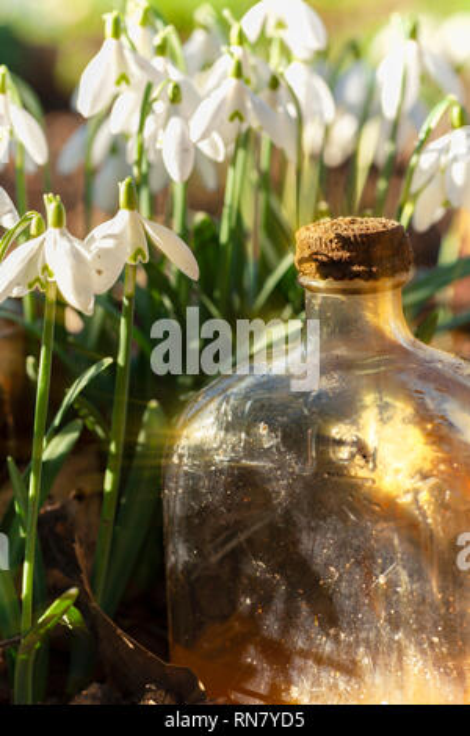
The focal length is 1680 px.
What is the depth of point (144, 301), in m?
0.482
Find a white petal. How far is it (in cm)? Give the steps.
Pixel: (71, 268)
Endpoints: (54, 229), (88, 313)
Size in pixels = √((88 − 54)² + (313 − 229)²) = 91 px
Real size ≈ 1.9 cm
Distance from the camera = focal length × real size / size in pixels = 1680 × 1.9 / 91 = 35.1 cm
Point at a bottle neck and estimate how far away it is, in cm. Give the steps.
Pixel: (357, 315)
Endpoints: (306, 304), (406, 324)
Size in pixels = √((406 − 306)² + (324 − 304)²) = 102 px
Real size ≈ 2.4 cm
Distance from the camera = focal length × real size / size in pixels = 1680 × 2.4 / 102 = 39.5 cm
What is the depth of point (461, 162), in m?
0.428
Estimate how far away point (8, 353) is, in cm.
49.0
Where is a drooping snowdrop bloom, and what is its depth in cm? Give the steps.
Pixel: (132, 243)
Endpoints: (85, 241), (190, 249)
Size in pixels = √((190 − 85)² + (249 − 241)²) = 105 px
Real size ≈ 2.3 cm
Distance from the camera = focal length × real size / size in pixels = 1680 × 2.3 / 105 = 36.8 cm
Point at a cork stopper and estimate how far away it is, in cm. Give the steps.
Pixel: (353, 249)
Endpoints: (296, 249), (411, 248)
Size in pixels = √((411 − 296)² + (249 − 248)²) = 115 px
Real size ≈ 2.5 cm
Distance from the camera = focal length × real size / size in pixels = 1680 × 2.5 / 115 = 36.5 cm
